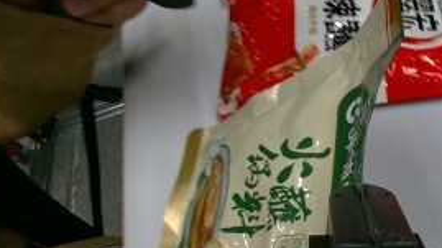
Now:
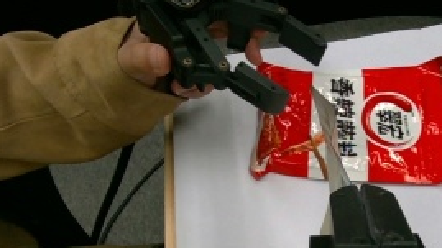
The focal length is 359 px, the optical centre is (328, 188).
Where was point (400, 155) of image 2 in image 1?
[435, 54]
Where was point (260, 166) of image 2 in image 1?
[227, 106]
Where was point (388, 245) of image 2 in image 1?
on the gripper
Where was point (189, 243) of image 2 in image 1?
[140, 227]
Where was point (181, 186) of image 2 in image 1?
[131, 151]
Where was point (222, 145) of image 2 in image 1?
[182, 88]
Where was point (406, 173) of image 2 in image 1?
out of view
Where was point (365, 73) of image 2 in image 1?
out of view
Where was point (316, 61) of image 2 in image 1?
out of view
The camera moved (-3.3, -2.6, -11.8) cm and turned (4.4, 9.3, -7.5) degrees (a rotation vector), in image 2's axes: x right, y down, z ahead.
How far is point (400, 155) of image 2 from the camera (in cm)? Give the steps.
Same point in image 1: (435, 54)
Lens distortion: small
Without the rotation = (435, 54) rotated by (-4.4, -9.3, 7.5) degrees = (386, 99)
Disparity in y = 99 − 155 = -56 px
Pixels from centre = 99 − 188 = -89 px
Depth = (focal length × move down − pixels from centre × move ahead) / disparity = (359 × (-2.6) − (-89) × (-11.8)) / (-56) = (-933.4 − 1050.2) / (-56) = -1983.6 / (-56) = 35.4 cm
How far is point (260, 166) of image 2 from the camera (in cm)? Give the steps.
Same point in image 1: (227, 106)
Lens distortion: small
Without the rotation = (227, 106) rotated by (-4.4, -9.3, 7.5) degrees = (174, 114)
Disparity in x = 174 − 260 = -86 px
Pixels from centre = 174 − 328 = -154 px
Depth = (focal length × move right − pixels from centre × move ahead) / disparity = (359 × (-3.3) − (-154) × (-11.8)) / (-86) = (-1184.7 − 1817.2) / (-86) = -3001.9 / (-86) = 34.9 cm
